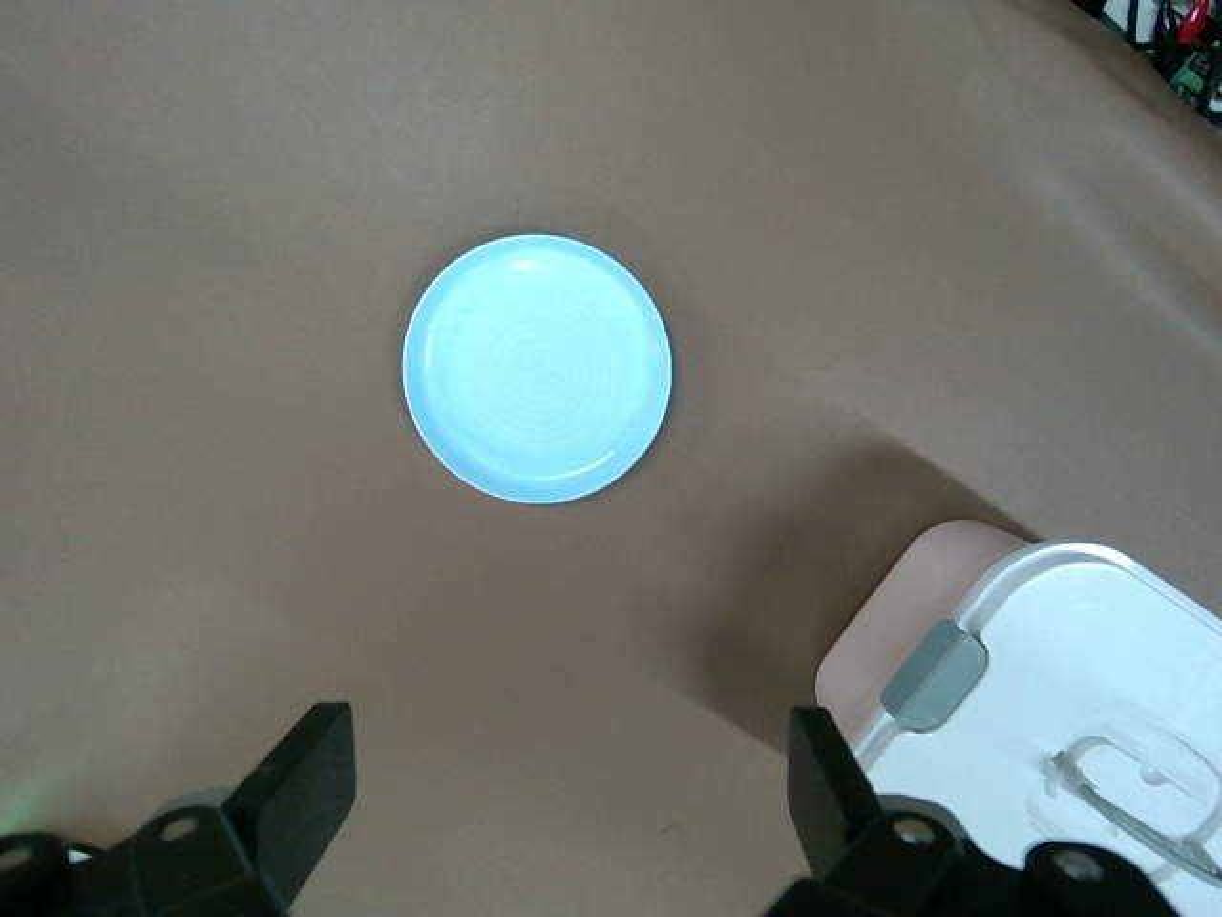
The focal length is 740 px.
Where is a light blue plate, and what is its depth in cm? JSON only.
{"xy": [537, 348], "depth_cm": 52.1}
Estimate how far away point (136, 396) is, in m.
0.523
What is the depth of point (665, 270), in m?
0.519
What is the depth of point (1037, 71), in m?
0.500
